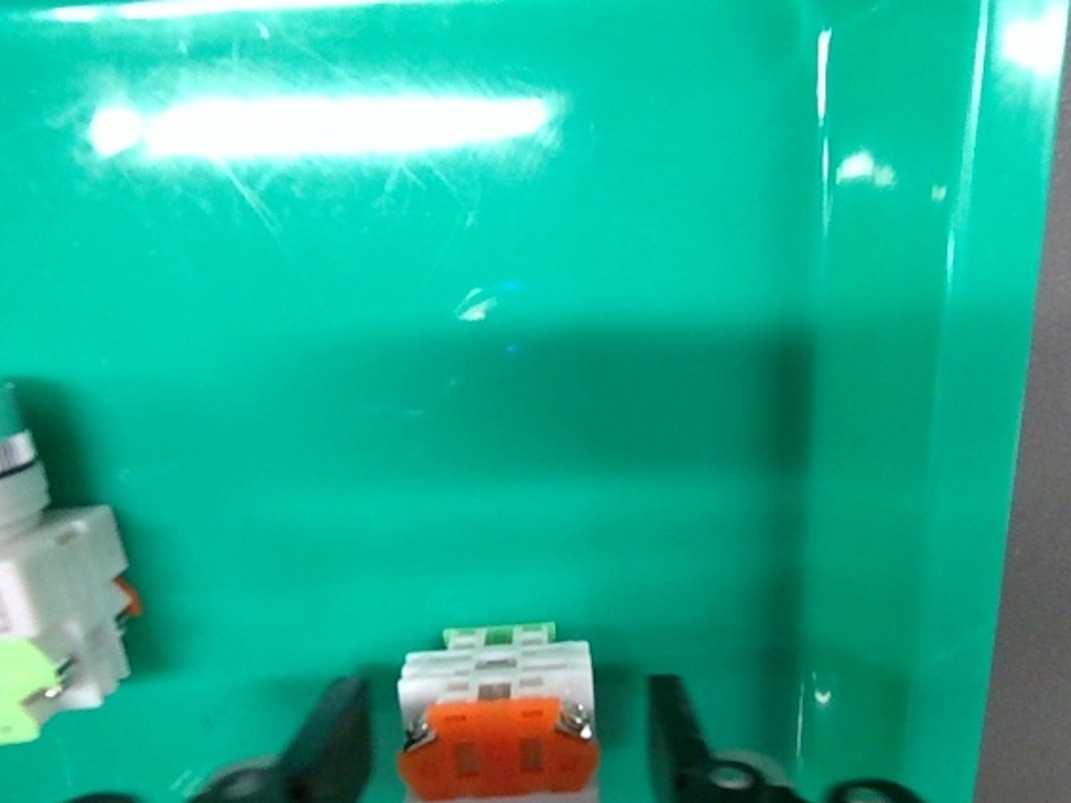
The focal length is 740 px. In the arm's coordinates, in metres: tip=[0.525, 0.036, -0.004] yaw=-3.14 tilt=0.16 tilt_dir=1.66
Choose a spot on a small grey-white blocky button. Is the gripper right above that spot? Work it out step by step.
Small grey-white blocky button: pixel (497, 763)
Where the gripper would land: (509, 743)
Error right in the picture: about -0.001 m
Error up in the picture: about 0.014 m (as if seen from straight overhead; perspective puts the point's pixel below the landing spot)
Picture right, in the arm's axes = (cos(yaw), sin(yaw)) = (cos(-3.14), sin(-3.14)) = (-1.000, -0.002)
Picture up, in the arm's axes = (-sin(yaw), cos(yaw)) = (0.002, -1.000)
Move = error right * picture right + error up * picture up = -0.001 * (-1.000, -0.002) + 0.014 * (0.002, -1.000) = (0.001, -0.014) m
New position = tip + move = (0.525, 0.036) + (0.001, -0.014) = (0.526, 0.022) m
Length of the move = sqrt(0.001^2 + (-0.014)^2) = 0.014 m
Lined up (within 0.02 m)? 0.014 < 0.02, so yes
